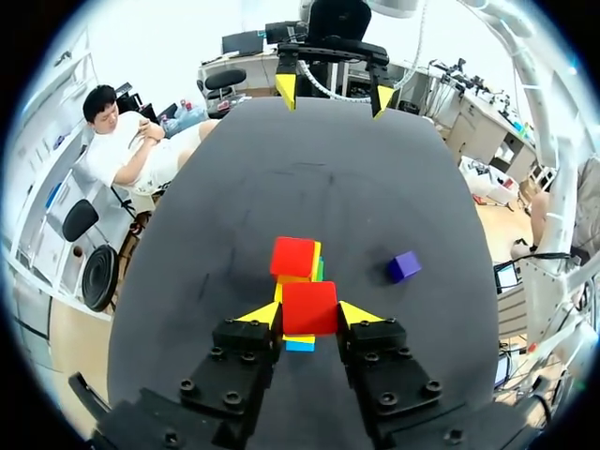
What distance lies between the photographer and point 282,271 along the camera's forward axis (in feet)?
0.455

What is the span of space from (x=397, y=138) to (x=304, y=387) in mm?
557

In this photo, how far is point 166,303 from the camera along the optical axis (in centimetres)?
22.6

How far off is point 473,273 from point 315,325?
0.327m

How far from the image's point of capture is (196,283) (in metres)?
0.246

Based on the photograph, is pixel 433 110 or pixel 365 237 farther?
pixel 433 110

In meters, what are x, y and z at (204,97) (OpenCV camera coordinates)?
(-1.245, -1.567, 1.725)

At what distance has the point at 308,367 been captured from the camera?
195mm

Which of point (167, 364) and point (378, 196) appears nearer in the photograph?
point (167, 364)

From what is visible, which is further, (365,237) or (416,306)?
(365,237)

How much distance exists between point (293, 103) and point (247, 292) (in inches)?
9.13

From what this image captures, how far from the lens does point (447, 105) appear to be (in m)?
1.583

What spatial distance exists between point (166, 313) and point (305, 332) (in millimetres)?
253

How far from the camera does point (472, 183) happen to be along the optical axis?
1311 mm

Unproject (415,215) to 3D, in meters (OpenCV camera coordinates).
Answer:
(0.189, -0.025, 0.313)

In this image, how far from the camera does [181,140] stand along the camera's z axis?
2.880 ft

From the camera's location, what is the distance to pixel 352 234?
0.293m

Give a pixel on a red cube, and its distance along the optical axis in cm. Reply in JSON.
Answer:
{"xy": [309, 307], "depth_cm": 10.1}
